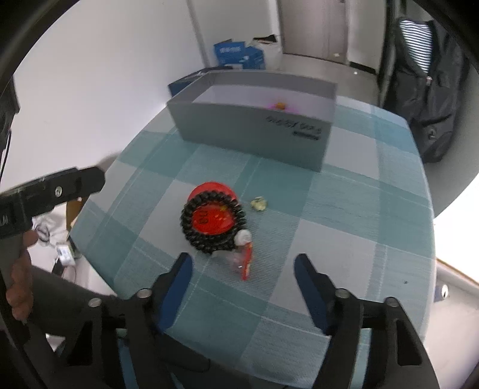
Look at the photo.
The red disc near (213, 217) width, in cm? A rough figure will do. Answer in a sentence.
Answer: The real width of the red disc near (213, 217) is roughly 3 centimetres.
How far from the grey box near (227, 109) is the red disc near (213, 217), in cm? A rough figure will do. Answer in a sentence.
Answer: The direct distance between the red disc near (213, 217) and the grey box near (227, 109) works out to 10 centimetres.
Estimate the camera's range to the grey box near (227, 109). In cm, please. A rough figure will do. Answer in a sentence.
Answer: From where the picture was taken, the grey box near (227, 109) is about 16 centimetres away.
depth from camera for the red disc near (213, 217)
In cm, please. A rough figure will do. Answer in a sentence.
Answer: The estimated depth of the red disc near (213, 217) from the camera is 14 centimetres.
